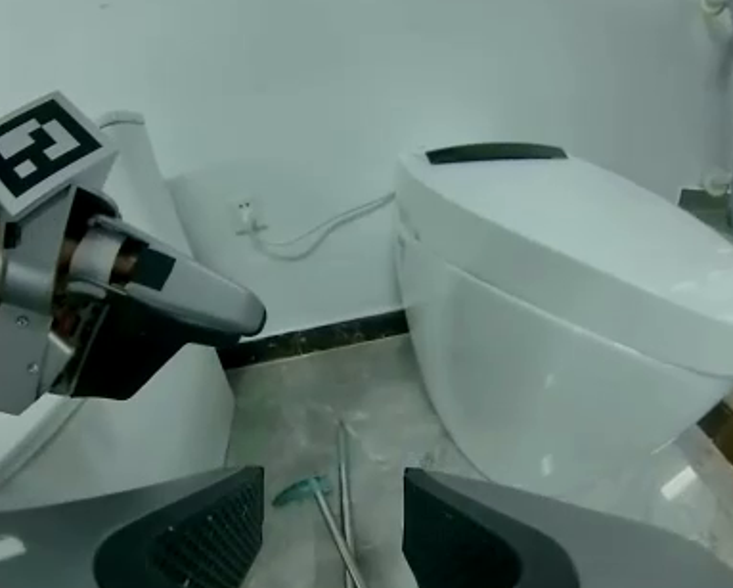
point <320, 374> z-depth:
76.9 cm.
depth order point <150, 397> vs point <192, 81> - farther:
Point <192, 81>.
point <333, 361> observed depth:
81.4 cm.
3D dist point <481, 257> to point <402, 75>:
52.6 cm.
